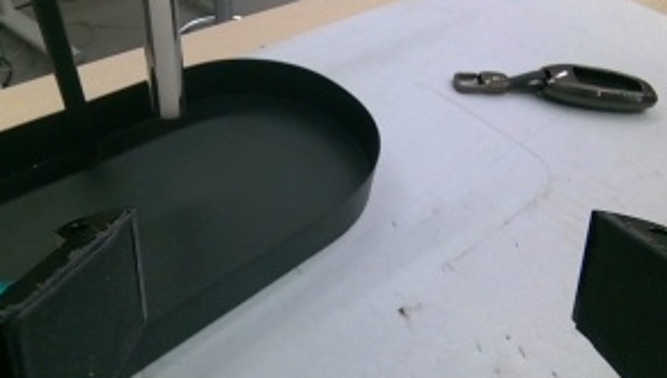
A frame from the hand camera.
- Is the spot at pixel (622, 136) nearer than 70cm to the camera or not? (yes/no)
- yes
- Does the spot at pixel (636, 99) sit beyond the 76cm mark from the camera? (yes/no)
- no
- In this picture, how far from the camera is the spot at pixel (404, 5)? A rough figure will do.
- 50cm
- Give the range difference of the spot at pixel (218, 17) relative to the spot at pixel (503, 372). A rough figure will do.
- 108cm
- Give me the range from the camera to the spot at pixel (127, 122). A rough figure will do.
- 32cm
